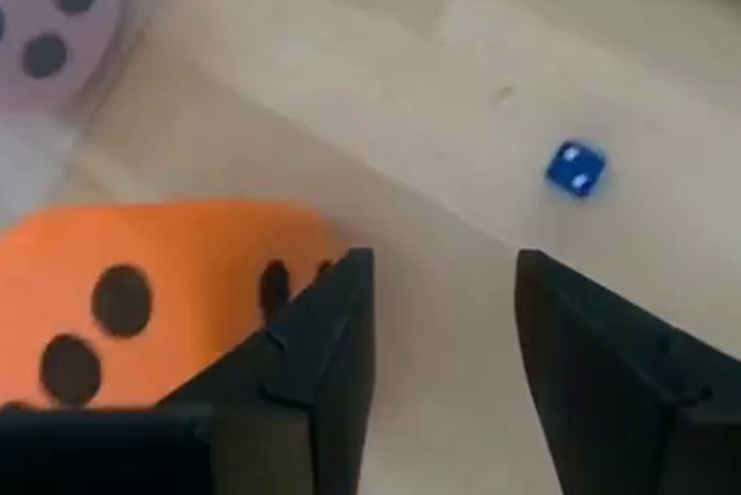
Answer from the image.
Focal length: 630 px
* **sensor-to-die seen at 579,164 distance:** 18 centimetres
